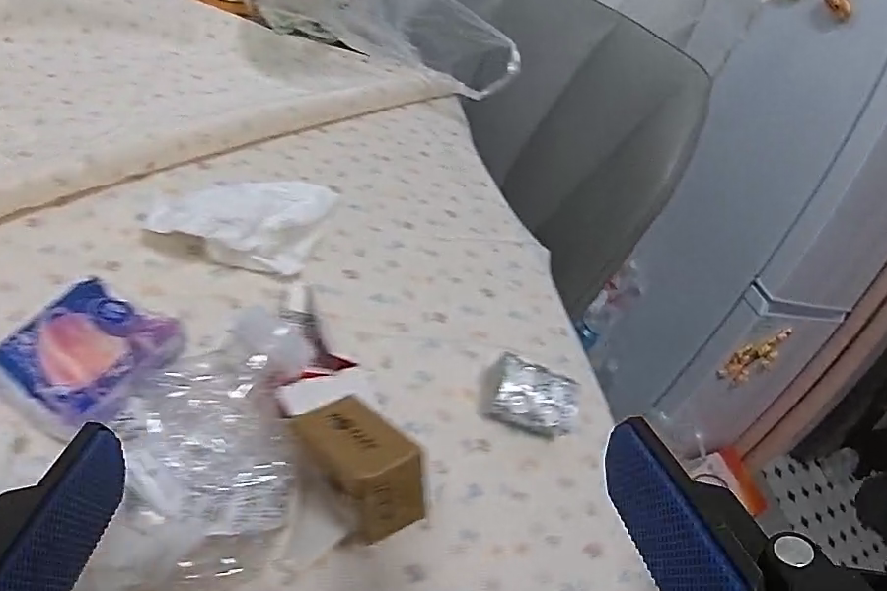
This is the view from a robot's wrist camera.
Scanning this image left to right, as in English, would you reach the white tissue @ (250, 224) before or after the centre? before
If you subtract the horizontal image position of the blue packet @ (85, 353) from that of the white tissue, measured from the left edge, is the result positive? yes
If a horizontal line sweeps down the photo from its top edge, which would it touch first, the white tissue or the blue packet @ (85, 353)? the white tissue
